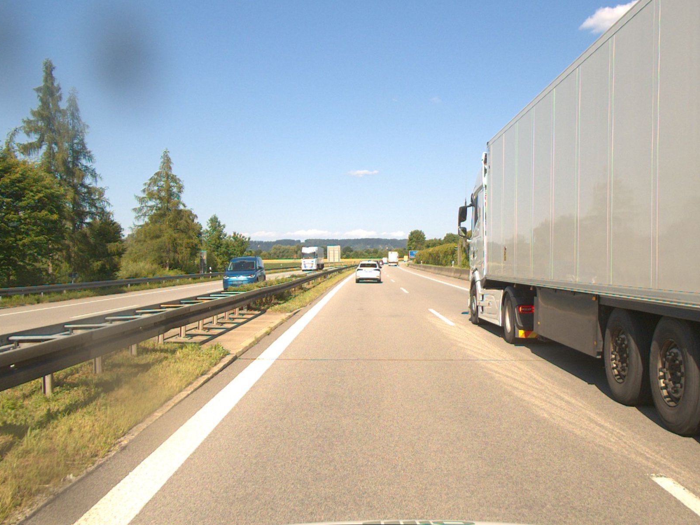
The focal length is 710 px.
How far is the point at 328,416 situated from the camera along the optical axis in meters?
6.87

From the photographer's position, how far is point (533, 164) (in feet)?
37.1

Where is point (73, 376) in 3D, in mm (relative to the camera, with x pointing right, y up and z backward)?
(-3217, -1260, -8390)

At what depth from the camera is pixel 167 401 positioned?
7.45 meters

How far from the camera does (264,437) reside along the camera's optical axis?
5972mm

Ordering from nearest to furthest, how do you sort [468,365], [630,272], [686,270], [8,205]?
[686,270]
[630,272]
[468,365]
[8,205]

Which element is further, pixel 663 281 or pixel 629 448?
pixel 663 281

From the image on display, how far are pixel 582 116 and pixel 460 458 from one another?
5.18 metres

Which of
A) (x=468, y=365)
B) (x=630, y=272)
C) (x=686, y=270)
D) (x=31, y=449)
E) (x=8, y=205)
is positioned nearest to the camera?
(x=31, y=449)

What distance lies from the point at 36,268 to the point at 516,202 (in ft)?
107

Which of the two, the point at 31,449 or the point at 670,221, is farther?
the point at 670,221

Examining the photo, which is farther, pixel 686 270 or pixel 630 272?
pixel 630 272

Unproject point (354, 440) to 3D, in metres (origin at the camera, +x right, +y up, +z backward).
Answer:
(0.04, -1.43, -5.99)

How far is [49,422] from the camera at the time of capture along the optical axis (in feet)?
20.5

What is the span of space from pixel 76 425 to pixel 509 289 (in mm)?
9251

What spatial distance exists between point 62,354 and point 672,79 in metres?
6.22

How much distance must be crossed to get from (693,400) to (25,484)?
17.7ft

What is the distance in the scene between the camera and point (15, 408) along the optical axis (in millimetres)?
6743

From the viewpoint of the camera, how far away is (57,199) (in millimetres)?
36865

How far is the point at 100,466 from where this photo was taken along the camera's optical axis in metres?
5.22

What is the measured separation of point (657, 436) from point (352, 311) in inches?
583

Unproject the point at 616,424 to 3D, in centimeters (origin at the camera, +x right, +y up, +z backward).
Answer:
(251, -145, -654)

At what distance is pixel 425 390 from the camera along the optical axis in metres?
8.16
